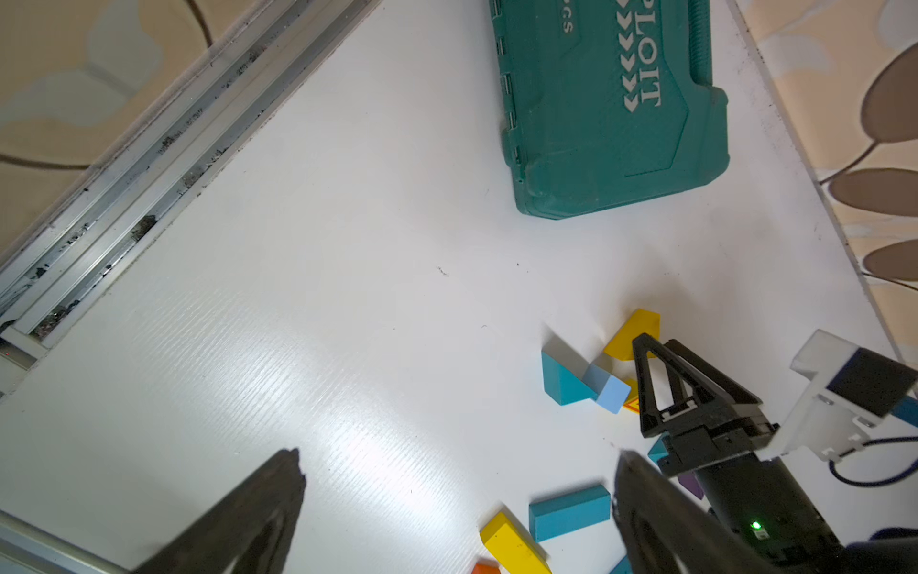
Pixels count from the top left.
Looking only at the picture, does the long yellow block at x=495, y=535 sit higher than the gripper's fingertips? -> no
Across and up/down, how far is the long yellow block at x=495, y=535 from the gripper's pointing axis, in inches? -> 1.4 inches right; 9.9 inches down
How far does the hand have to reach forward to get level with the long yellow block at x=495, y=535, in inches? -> 4.4 inches
